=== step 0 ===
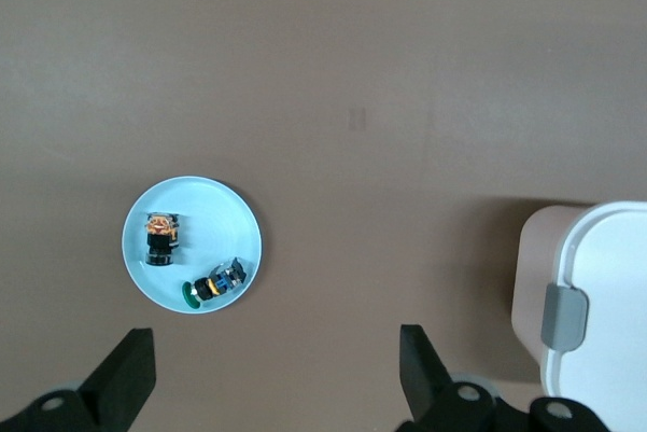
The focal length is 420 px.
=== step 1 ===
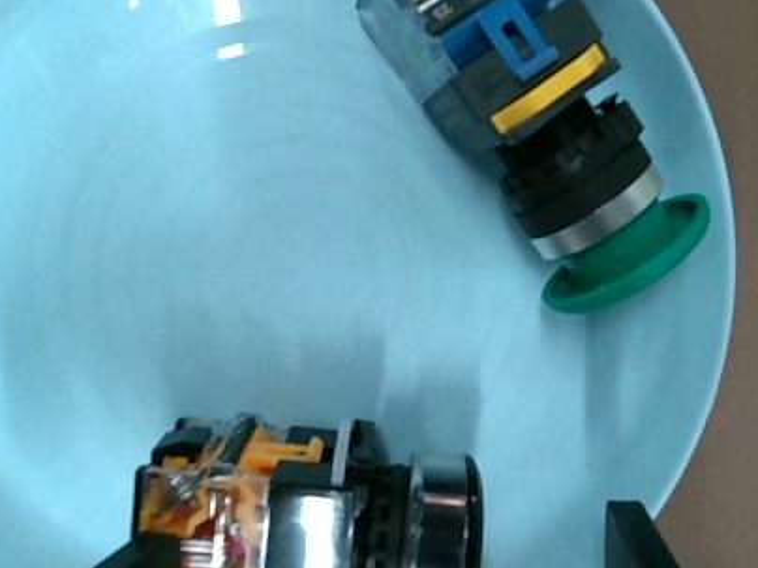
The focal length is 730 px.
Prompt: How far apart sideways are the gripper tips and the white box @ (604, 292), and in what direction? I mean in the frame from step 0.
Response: right by 303mm

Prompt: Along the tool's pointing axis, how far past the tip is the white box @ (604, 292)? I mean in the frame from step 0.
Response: about 237mm

